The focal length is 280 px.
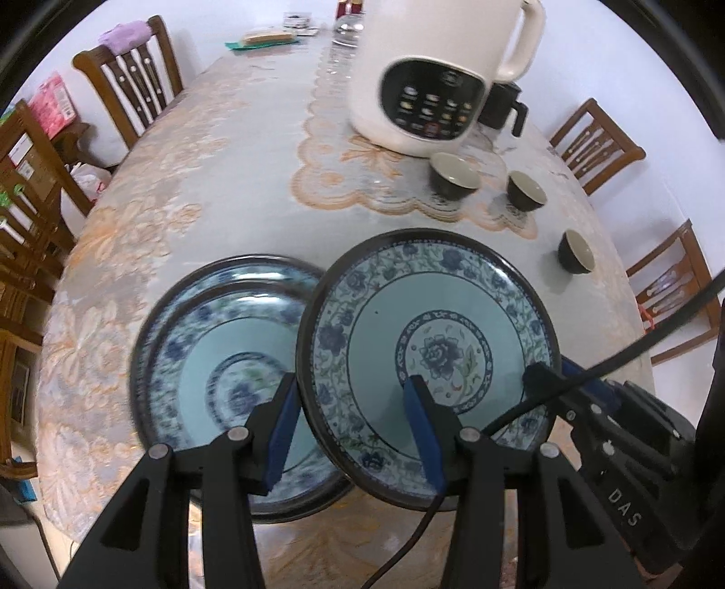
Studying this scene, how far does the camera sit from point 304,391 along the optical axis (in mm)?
112

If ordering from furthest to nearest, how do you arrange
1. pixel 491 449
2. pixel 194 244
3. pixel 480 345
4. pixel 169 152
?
pixel 169 152 → pixel 194 244 → pixel 480 345 → pixel 491 449

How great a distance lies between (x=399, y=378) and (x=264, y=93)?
45.3 cm

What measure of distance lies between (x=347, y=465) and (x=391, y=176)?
269 millimetres

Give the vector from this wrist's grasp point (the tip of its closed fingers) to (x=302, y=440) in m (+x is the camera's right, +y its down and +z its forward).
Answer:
(-0.028, 0.041, 0.016)

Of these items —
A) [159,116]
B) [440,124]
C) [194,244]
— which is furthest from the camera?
[159,116]

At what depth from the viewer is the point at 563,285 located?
0.830 ft

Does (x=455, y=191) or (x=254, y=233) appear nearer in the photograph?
(x=254, y=233)

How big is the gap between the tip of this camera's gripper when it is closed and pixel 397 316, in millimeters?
40

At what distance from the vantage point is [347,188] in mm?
251

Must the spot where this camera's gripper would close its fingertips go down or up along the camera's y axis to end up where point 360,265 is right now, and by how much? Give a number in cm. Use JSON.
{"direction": "up", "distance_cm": 5.7}

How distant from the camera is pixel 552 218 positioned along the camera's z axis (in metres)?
0.302

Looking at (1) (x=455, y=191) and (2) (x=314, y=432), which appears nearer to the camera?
(2) (x=314, y=432)

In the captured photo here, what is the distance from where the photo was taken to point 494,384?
5.09 inches

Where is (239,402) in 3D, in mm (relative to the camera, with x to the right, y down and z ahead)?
(-69, 58, 157)

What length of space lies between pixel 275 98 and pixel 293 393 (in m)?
0.424

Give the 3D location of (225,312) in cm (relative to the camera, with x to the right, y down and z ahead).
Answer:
(-8.2, 0.2, 17.0)

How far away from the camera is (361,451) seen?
108 millimetres

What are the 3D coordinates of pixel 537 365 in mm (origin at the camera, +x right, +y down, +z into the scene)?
(99, 30, 121)

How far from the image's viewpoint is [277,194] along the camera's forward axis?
237mm

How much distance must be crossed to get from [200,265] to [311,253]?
93mm

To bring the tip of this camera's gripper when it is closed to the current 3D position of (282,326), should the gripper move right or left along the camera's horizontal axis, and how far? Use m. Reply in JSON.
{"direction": "left", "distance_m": 0.044}

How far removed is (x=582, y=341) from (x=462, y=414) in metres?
0.227

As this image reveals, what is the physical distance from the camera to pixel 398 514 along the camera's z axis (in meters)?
0.148

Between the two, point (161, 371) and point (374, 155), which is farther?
point (374, 155)

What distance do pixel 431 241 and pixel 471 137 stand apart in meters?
0.337

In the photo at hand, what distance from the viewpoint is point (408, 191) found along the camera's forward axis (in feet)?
0.862
